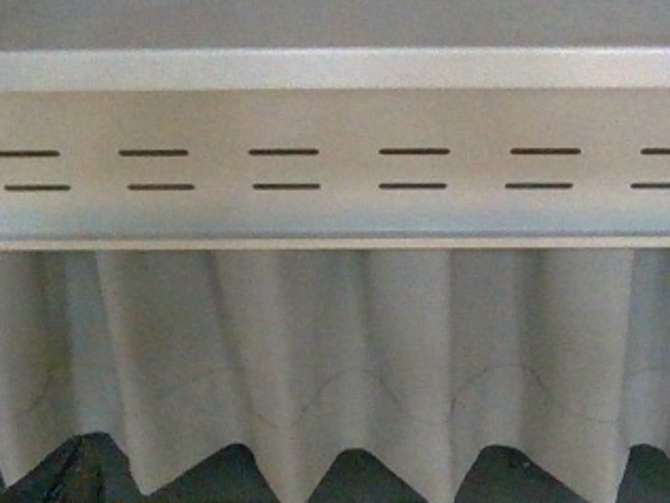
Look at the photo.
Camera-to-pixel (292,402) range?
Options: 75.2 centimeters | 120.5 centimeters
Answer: 75.2 centimeters
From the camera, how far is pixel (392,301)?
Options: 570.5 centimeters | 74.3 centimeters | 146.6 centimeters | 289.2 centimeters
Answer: 74.3 centimeters
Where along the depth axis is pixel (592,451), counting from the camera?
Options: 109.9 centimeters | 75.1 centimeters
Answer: 75.1 centimeters
